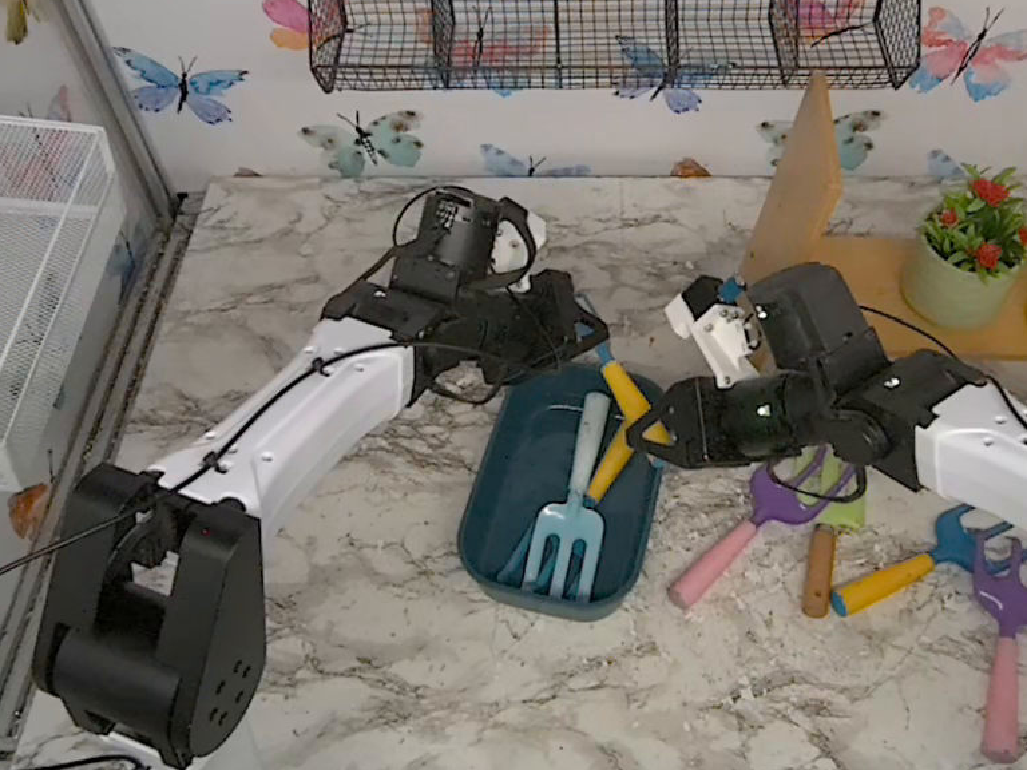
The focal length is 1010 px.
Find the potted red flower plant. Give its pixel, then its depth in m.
(983, 203), 0.901 m
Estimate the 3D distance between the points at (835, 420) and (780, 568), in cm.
33.2
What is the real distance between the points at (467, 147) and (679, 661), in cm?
65.4
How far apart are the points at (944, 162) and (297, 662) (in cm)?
91.9
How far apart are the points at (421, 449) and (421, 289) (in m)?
0.347
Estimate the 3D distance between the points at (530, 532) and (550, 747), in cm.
18.8
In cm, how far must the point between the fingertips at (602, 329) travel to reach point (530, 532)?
21.1
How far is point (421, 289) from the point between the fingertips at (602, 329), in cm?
21.7
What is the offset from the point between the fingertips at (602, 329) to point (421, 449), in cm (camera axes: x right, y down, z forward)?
-18.0, 12.5, 13.3
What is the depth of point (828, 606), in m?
0.902
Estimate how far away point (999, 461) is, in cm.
56.3
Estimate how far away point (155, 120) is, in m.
1.176
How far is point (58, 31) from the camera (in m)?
1.034
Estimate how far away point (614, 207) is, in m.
1.221
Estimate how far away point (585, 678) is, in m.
0.873
